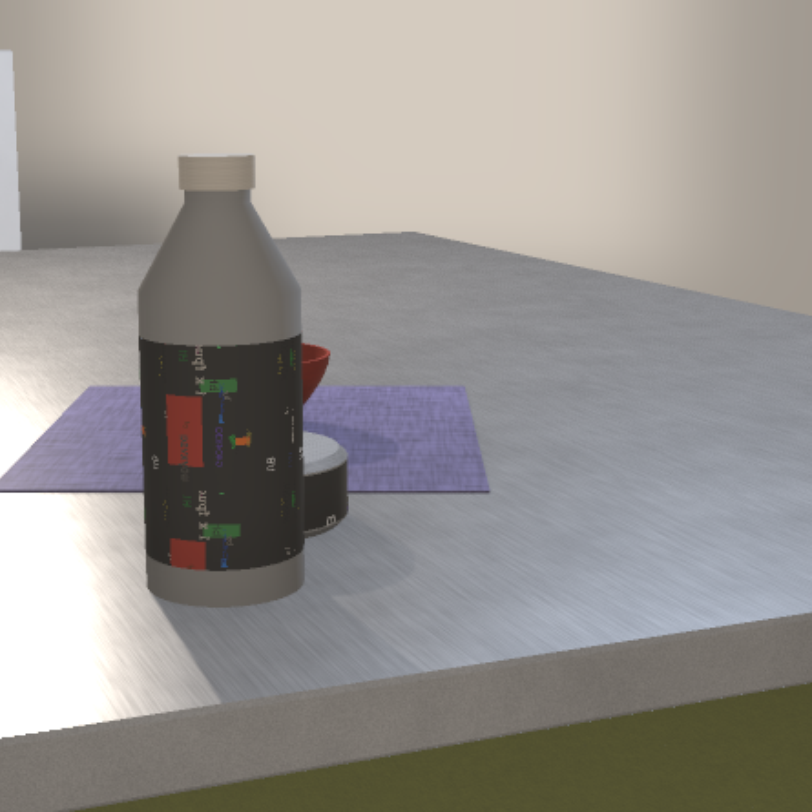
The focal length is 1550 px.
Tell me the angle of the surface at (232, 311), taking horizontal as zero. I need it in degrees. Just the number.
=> 90
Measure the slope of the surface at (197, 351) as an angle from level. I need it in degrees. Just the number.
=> 89
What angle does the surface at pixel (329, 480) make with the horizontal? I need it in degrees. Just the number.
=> 90
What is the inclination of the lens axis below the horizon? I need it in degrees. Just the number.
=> 12
